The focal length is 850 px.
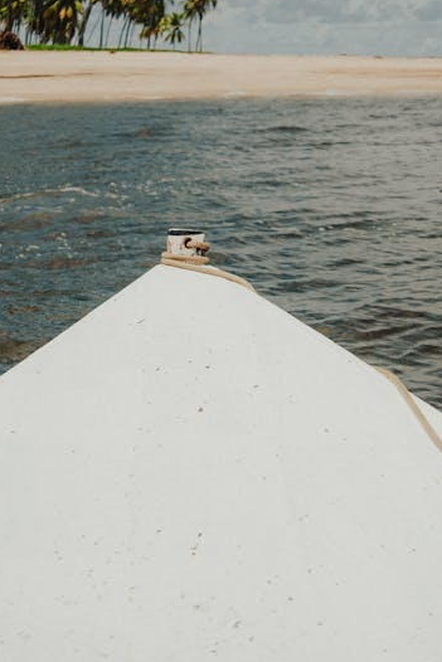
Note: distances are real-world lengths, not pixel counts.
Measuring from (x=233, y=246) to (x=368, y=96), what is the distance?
31.3 metres

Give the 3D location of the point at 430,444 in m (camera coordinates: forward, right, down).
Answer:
(3.03, 0.72, 0.38)

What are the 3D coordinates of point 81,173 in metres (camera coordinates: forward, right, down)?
(15.94, -2.69, -3.04)

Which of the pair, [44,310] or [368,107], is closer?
[44,310]

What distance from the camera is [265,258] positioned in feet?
31.8

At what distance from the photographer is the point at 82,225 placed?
11.2m

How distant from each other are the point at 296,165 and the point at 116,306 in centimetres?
1409

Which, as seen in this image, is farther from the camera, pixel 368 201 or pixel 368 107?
pixel 368 107

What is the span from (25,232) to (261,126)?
1623 centimetres

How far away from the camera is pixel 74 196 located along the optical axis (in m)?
13.5

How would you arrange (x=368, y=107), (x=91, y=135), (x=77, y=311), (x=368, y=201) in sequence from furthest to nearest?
(x=368, y=107)
(x=91, y=135)
(x=368, y=201)
(x=77, y=311)

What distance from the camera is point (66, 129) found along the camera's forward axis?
2419 centimetres

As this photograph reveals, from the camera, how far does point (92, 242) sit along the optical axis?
10.3 m

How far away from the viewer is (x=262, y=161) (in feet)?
59.4

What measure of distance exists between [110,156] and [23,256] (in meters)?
9.31

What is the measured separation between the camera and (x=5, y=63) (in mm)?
42913

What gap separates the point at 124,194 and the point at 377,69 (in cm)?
3932

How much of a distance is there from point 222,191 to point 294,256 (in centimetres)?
486

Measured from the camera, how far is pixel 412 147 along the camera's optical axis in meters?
20.4

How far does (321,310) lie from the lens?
7720mm

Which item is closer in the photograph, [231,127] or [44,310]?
[44,310]

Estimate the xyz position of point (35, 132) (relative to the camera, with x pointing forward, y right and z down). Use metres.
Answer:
(22.94, -5.16, -5.53)

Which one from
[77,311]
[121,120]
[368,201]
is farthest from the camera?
[121,120]
